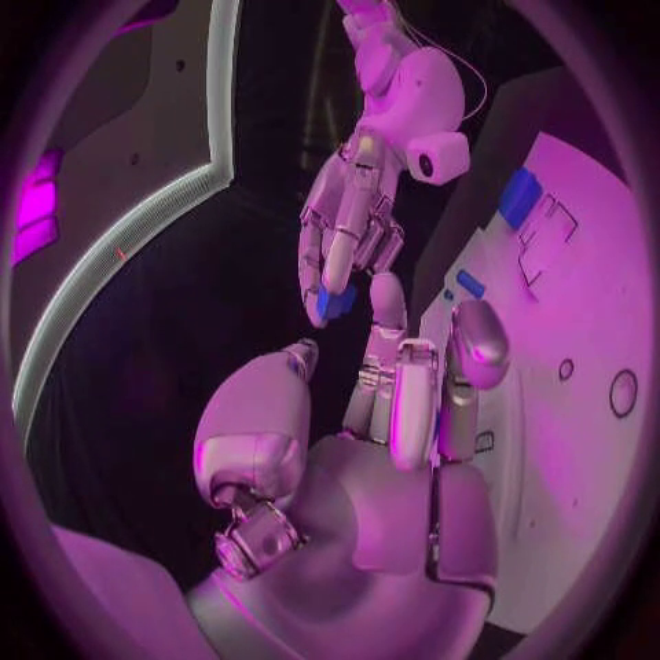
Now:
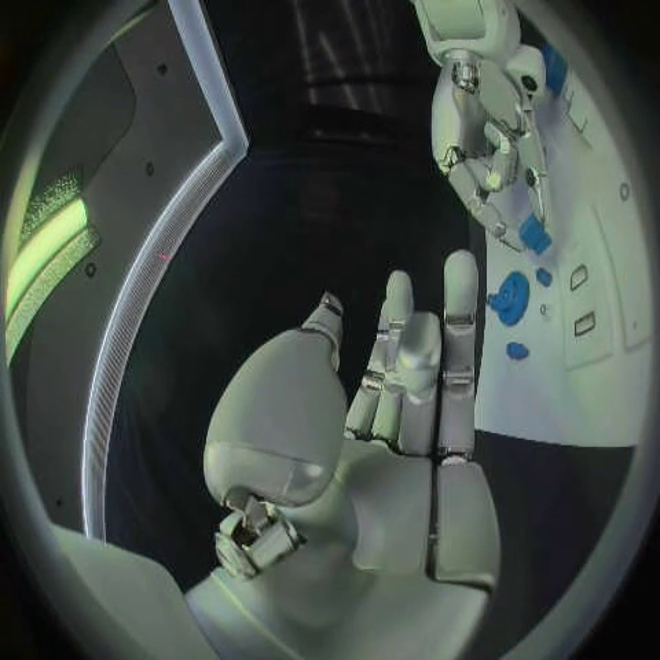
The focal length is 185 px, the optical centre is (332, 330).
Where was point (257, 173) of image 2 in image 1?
[232, 211]
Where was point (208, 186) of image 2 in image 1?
[185, 201]
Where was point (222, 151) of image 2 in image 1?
[207, 173]
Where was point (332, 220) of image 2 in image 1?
[285, 286]
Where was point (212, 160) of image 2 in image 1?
[195, 177]
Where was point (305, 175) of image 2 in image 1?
[274, 231]
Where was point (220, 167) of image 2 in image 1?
[202, 187]
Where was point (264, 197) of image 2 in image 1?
[231, 238]
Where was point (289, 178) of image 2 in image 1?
[258, 228]
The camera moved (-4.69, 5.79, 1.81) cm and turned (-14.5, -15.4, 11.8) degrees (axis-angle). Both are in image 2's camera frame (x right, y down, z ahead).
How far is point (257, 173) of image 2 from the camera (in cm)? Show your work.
Match in image 1: (232, 211)
Lens distortion: too large to triangulate
Depth by eye ≈ 112.4 cm
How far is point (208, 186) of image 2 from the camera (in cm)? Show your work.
Match in image 1: (185, 201)
Lens distortion: too large to triangulate
Depth by eye ≈ 115.0 cm
